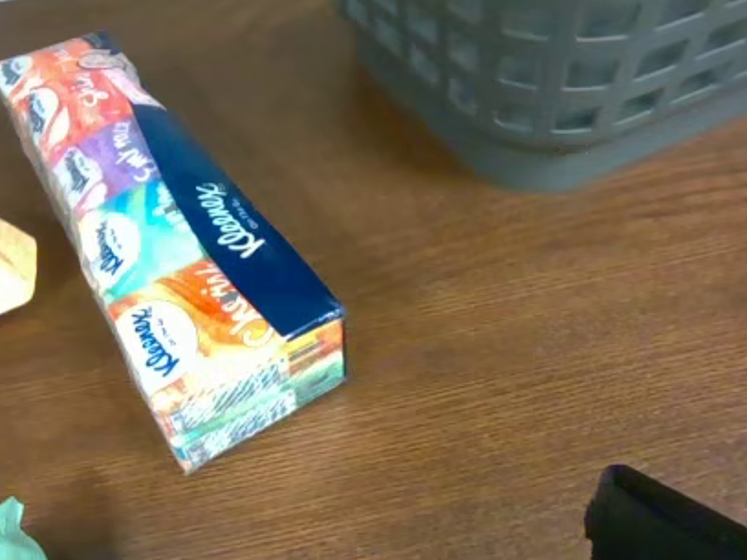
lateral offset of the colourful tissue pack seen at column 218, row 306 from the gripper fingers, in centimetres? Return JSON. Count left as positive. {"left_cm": 2.8}
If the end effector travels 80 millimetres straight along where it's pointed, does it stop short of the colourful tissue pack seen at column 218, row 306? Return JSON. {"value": true}
